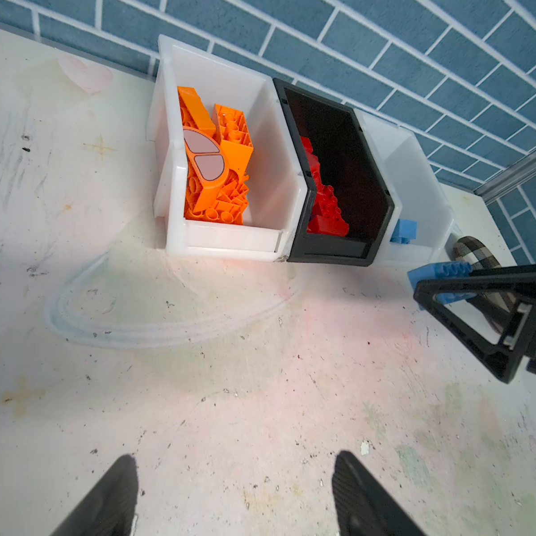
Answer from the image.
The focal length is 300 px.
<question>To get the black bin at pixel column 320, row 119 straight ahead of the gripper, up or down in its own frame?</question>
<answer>up</answer>
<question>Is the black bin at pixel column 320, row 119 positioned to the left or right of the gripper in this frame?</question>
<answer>right</answer>
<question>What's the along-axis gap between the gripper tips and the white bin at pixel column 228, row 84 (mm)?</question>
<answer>301</answer>
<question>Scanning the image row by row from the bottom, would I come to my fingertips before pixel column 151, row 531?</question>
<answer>no</answer>
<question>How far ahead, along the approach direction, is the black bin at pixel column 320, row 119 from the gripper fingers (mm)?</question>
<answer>356</answer>
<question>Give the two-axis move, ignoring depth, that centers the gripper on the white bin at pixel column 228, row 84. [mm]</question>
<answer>left 7 / up 123</answer>
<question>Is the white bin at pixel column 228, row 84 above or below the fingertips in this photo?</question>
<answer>above</answer>
